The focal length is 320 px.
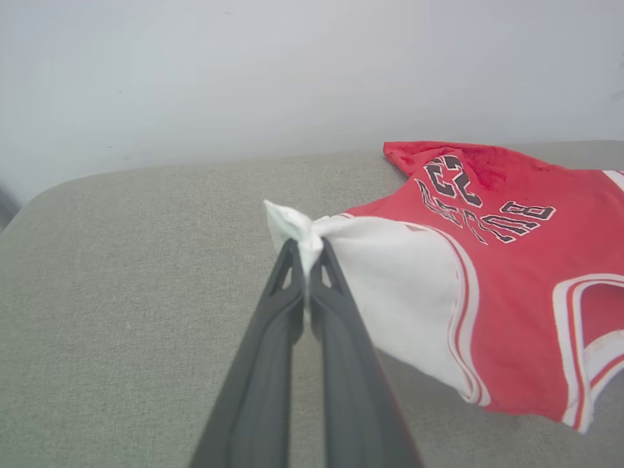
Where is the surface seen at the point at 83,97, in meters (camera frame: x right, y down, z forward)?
(-0.401, -0.240, 0.547)

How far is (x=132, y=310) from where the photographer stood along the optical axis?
0.974 feet

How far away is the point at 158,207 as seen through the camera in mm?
400

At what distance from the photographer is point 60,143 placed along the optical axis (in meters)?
0.603

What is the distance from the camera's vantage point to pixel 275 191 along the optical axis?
417 millimetres

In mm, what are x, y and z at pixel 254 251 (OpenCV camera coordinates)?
(-61, 19, 340)

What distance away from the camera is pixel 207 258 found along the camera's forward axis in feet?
1.102

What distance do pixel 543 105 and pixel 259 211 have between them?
0.681m

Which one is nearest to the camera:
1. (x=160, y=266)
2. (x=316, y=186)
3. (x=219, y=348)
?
(x=219, y=348)

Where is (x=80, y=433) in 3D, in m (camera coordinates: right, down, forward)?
(-0.170, 0.147, 0.233)

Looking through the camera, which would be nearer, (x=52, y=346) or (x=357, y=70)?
(x=52, y=346)

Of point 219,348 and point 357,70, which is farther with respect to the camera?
point 357,70

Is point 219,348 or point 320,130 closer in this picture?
point 219,348

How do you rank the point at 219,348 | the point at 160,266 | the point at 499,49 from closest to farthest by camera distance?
the point at 219,348 < the point at 160,266 < the point at 499,49

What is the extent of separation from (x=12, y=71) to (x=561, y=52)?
99.4 centimetres

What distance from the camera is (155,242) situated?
1.160ft

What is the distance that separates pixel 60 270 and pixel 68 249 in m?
0.028

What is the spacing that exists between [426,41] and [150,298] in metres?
0.589

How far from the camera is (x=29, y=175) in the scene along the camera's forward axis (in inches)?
25.26

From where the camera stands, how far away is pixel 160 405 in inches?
9.62

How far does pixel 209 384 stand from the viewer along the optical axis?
0.253m

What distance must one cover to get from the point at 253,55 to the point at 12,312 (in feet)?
1.585

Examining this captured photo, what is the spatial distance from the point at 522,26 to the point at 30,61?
84.8 centimetres
